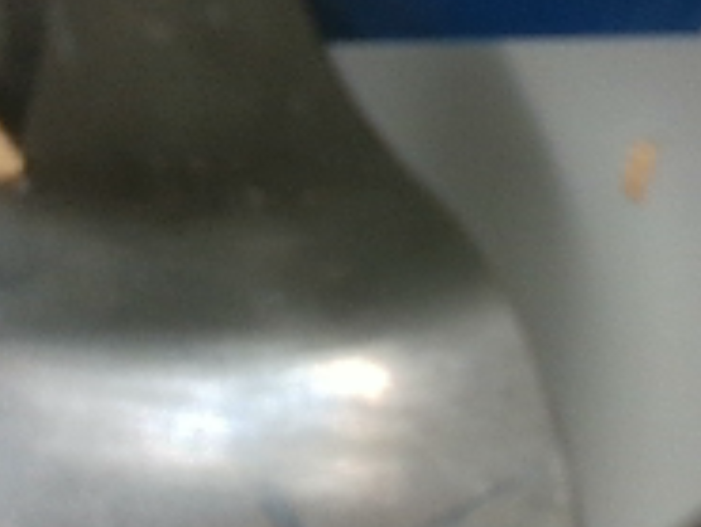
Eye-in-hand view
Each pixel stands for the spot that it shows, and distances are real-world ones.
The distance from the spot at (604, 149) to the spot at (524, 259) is 14 millimeters.
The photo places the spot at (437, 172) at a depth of 116 millimeters.
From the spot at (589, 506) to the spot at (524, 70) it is 51 millimeters.
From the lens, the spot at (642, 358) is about 127 millimeters away.
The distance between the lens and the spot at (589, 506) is 132 millimeters.
